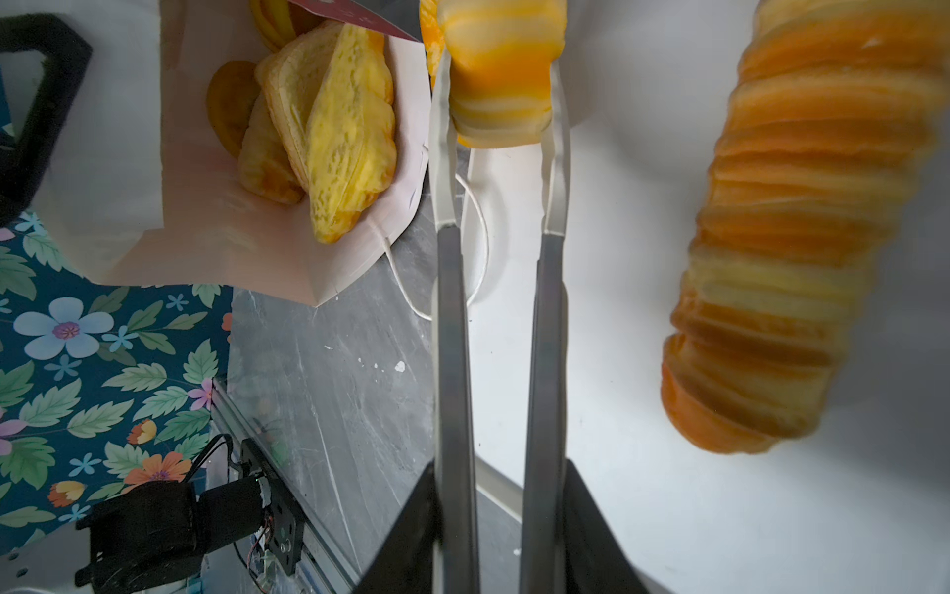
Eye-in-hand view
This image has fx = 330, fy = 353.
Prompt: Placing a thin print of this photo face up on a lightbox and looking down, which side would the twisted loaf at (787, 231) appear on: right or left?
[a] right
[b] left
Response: [a] right

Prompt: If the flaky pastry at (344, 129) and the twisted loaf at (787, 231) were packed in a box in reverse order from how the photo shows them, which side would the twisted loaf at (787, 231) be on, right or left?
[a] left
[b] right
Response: [a] left

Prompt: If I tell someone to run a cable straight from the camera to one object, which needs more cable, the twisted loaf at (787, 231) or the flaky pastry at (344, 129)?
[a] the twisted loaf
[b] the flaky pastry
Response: [b] the flaky pastry

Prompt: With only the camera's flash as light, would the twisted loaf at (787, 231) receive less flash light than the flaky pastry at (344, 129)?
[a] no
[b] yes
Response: [a] no

